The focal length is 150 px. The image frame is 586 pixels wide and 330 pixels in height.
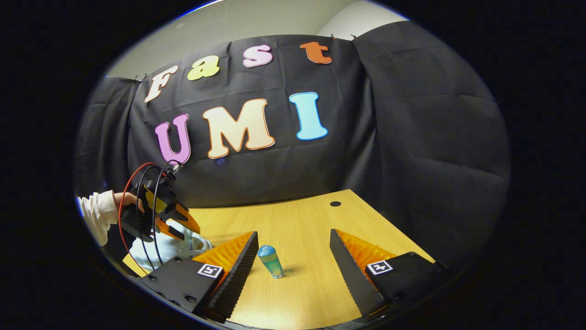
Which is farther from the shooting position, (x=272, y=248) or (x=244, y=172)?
(x=244, y=172)

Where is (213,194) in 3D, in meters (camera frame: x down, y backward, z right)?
(0.164, -0.763, -0.471)

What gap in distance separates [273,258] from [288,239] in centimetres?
23.5

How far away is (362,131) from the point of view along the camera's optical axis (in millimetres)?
806

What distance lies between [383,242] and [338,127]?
27.19 inches

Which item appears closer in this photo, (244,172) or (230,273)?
(230,273)

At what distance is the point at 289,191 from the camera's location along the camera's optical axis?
0.815 m

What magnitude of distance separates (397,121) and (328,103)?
42.8 centimetres

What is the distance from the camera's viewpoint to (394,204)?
75.7 centimetres

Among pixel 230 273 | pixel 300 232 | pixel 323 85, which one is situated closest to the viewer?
pixel 230 273

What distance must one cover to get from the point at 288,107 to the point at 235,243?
790 millimetres

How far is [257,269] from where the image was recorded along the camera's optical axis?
0.342m

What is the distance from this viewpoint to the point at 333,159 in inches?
32.00

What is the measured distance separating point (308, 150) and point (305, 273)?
2.122 ft

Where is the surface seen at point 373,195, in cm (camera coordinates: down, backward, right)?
(20.7, -90.9, 56.4)

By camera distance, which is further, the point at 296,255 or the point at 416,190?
the point at 416,190

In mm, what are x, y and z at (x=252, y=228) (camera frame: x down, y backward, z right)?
(287, -579, -175)

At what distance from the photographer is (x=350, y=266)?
8.1cm

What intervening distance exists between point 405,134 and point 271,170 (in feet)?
2.577

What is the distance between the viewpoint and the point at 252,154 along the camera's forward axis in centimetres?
74.3

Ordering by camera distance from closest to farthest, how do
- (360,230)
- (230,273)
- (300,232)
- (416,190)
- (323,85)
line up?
1. (230,273)
2. (360,230)
3. (300,232)
4. (416,190)
5. (323,85)

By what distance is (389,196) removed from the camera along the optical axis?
802 millimetres

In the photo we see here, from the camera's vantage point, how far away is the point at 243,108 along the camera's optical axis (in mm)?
713
